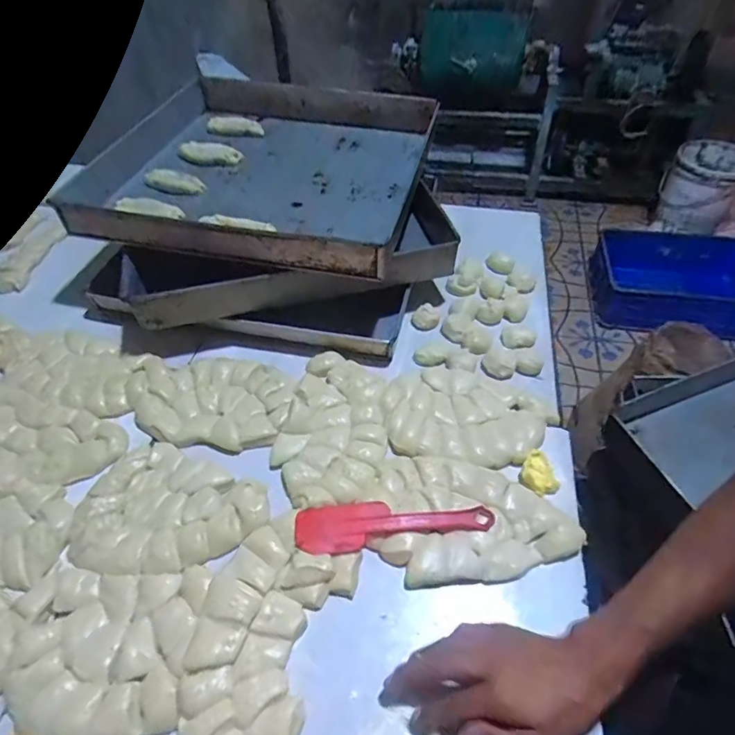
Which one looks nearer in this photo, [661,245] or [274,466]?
[274,466]

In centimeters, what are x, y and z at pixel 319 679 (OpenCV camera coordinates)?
(-4.1, 26.8, 42.2)

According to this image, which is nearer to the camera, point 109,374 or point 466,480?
point 466,480

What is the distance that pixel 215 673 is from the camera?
0.42 m

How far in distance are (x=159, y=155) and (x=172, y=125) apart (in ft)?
0.38

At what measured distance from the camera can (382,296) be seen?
726 millimetres

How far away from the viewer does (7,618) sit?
0.45m

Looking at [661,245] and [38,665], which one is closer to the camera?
[38,665]

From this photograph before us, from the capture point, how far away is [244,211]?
74.8 cm

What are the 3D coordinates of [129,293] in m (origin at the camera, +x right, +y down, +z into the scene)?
(-0.303, -0.094, 0.624)

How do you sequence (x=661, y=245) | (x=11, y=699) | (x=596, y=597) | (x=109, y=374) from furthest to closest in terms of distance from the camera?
(x=661, y=245) → (x=596, y=597) → (x=109, y=374) → (x=11, y=699)

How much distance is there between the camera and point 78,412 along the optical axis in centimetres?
60.7

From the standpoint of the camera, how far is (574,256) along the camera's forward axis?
7.842 feet

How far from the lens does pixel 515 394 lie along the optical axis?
2.064ft

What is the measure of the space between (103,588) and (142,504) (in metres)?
0.09

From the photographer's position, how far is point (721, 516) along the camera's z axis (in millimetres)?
373

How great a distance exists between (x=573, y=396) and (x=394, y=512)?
147.1 centimetres

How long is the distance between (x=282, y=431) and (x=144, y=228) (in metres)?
0.33

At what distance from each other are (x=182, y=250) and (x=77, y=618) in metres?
0.44

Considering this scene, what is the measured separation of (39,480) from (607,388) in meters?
1.34

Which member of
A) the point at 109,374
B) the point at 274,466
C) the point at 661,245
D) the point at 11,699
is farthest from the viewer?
the point at 661,245

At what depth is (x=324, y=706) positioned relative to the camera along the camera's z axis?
410 millimetres

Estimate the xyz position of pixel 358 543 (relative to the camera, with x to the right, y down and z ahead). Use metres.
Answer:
(-0.009, 0.176, 0.489)
